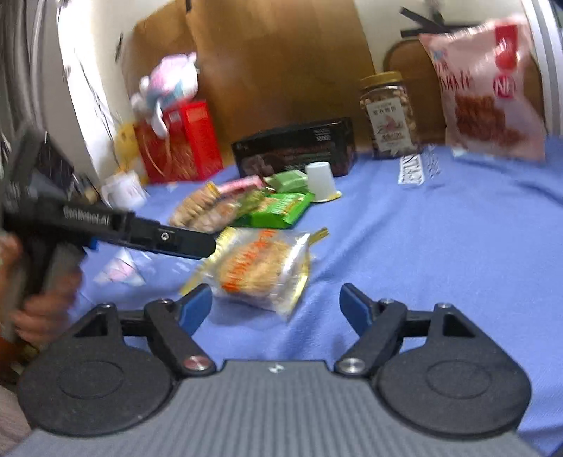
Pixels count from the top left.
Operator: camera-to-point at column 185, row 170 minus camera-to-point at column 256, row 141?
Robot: 17.7 cm
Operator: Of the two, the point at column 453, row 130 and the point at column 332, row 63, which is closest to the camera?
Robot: The point at column 453, row 130
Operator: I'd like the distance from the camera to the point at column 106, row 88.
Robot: 73.9 cm
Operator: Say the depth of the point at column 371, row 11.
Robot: 37.0 cm
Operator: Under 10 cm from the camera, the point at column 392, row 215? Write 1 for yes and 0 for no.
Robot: 0
